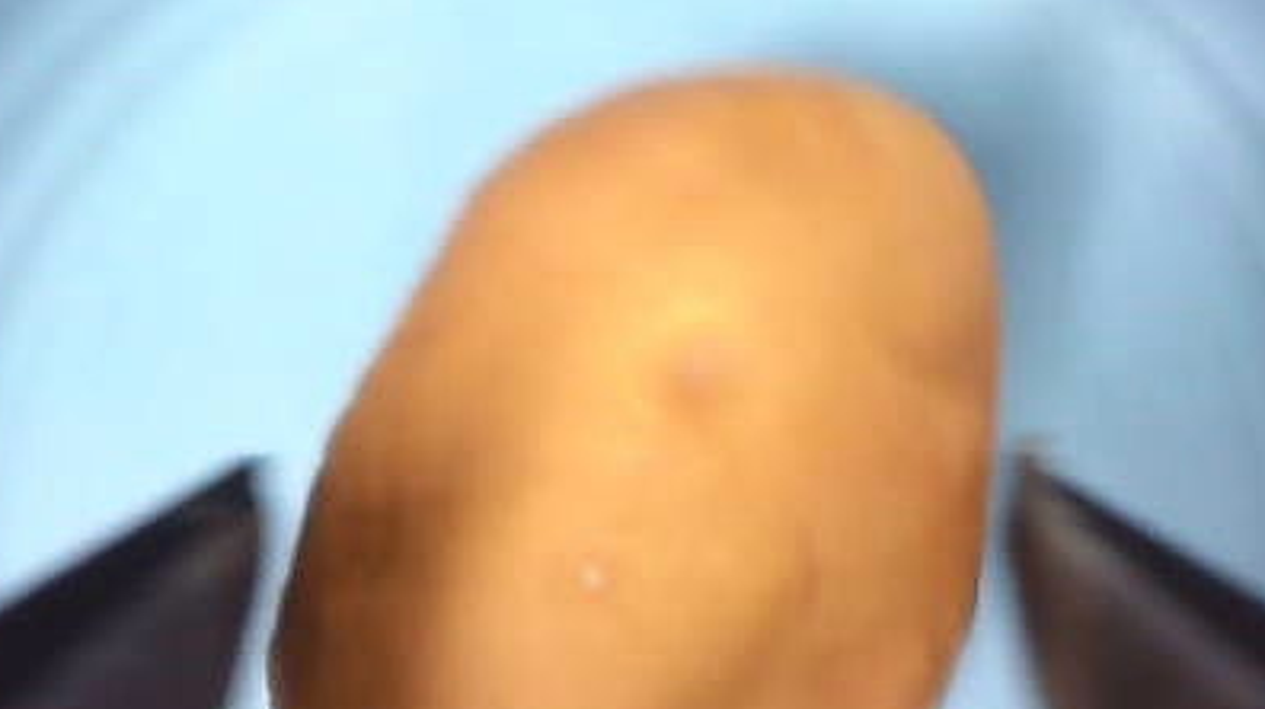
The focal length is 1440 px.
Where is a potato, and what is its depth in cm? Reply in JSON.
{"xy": [662, 474], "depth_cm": 10.7}
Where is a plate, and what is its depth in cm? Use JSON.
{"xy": [71, 94], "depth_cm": 17.0}
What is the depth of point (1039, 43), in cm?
17.0
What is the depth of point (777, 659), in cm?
10.6
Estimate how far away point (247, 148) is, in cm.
17.3
